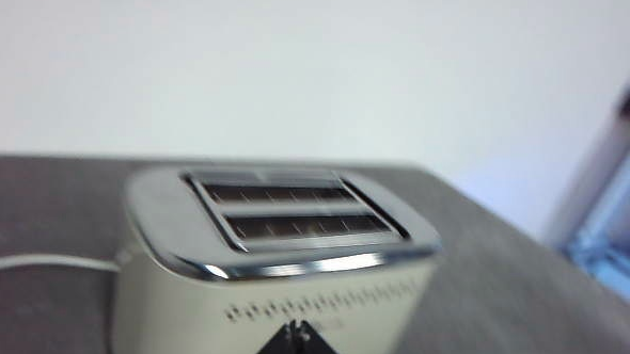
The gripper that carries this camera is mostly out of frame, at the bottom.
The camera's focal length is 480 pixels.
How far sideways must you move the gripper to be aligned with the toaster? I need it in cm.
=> 4.1 centimeters left
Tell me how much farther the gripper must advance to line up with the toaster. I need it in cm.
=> about 17.0 centimeters
